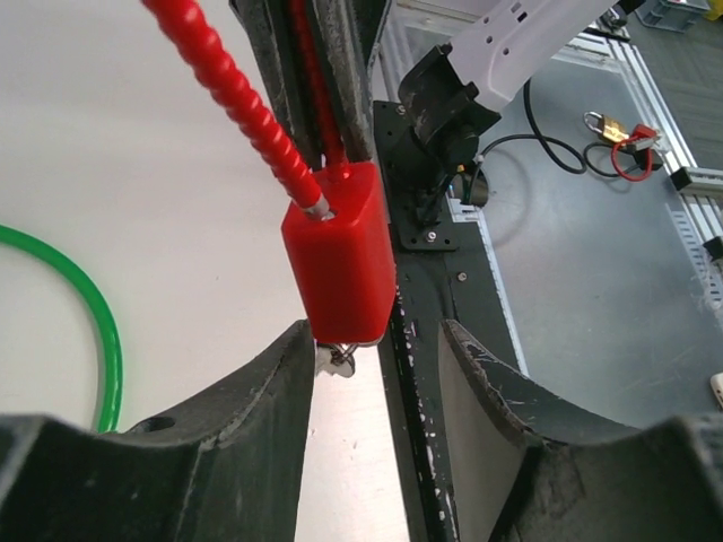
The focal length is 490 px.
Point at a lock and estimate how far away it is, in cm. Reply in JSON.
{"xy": [602, 124], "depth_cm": 71.3}
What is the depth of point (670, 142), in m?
0.785
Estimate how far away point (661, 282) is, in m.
0.631
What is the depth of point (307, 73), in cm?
9.9
